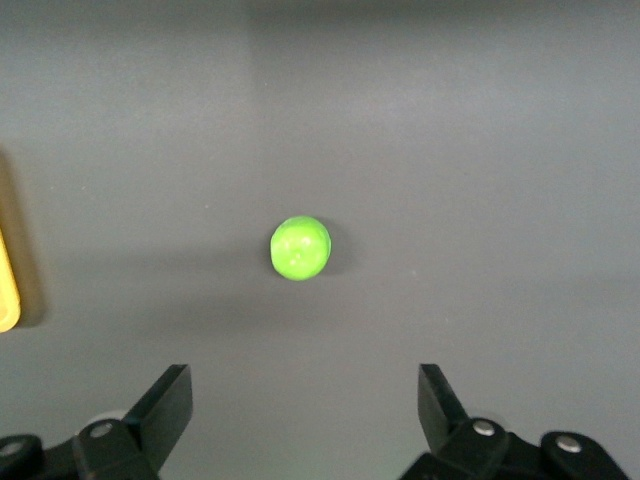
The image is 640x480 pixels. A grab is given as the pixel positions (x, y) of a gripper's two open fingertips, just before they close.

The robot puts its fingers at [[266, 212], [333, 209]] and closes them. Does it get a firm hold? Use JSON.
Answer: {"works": false, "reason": "misses"}

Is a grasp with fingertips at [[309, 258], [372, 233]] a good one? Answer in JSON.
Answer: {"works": false, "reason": "finger_hits_object"}

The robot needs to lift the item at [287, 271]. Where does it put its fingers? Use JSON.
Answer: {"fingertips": [[265, 236], [335, 256]]}

